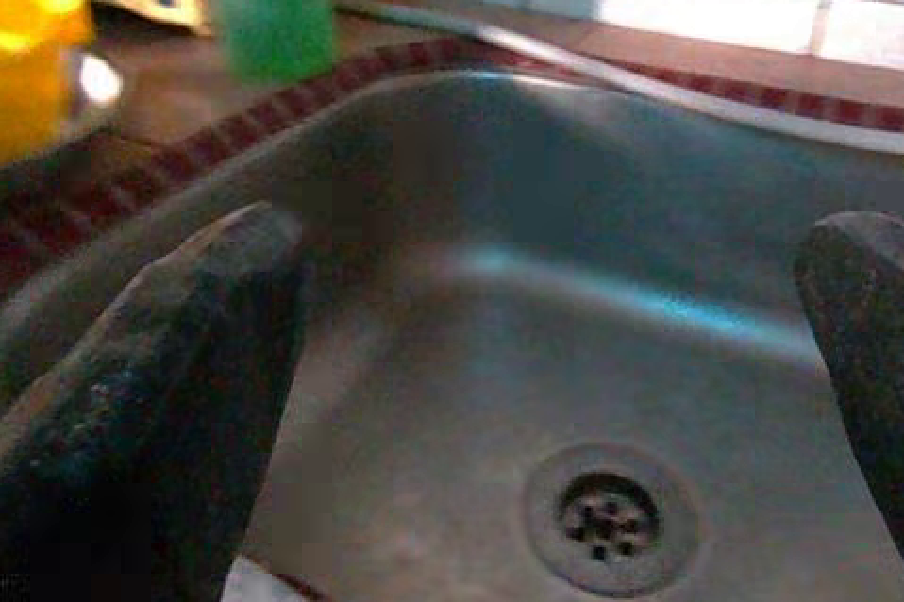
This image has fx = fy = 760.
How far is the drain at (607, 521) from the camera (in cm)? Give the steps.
Physical size ≈ 7.9 cm
Opposite edges: (527, 521), (695, 521)
Size in the image = 695 - 527 = 168 px
Depth = focal length * physical size / size in the image = 760 * 7.9 / 168 = 35.7 cm
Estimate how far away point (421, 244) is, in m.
0.48
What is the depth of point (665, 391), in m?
0.42
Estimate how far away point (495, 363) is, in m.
0.44
